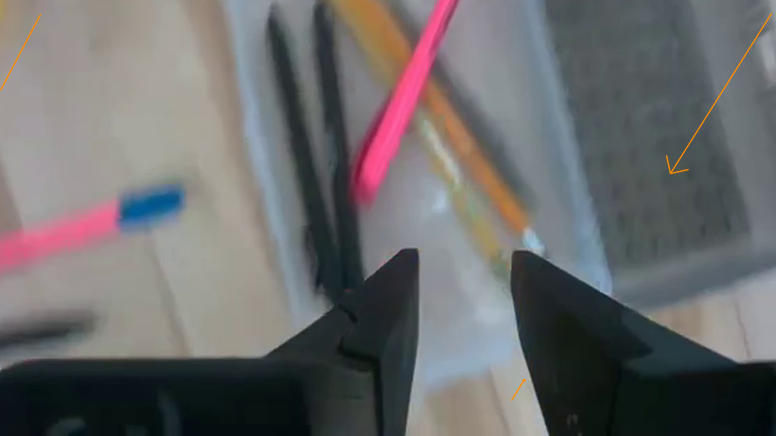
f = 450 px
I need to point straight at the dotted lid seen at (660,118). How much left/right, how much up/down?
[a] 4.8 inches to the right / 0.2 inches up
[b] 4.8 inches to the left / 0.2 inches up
[a] 4.8 inches to the right / 0.2 inches up
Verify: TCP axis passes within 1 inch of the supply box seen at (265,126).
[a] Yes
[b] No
[b] No
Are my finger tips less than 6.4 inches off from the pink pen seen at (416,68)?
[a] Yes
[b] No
[a] Yes
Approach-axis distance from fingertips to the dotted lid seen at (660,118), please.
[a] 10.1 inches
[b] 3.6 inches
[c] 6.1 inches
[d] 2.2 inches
[c] 6.1 inches
